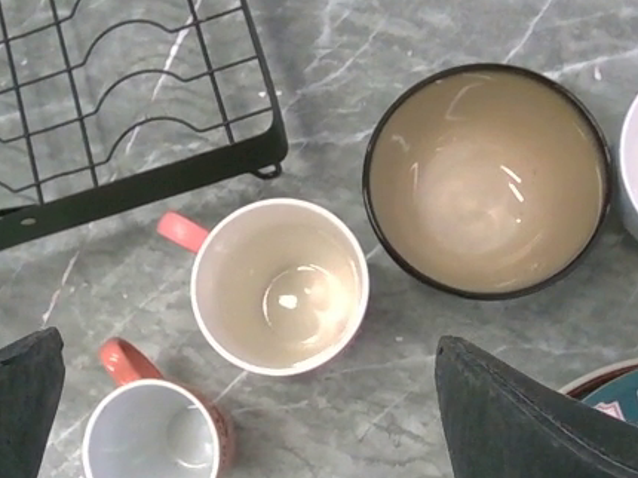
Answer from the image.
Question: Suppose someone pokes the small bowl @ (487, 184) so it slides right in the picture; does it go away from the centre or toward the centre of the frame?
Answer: away from the centre

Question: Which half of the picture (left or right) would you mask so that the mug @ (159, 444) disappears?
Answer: left

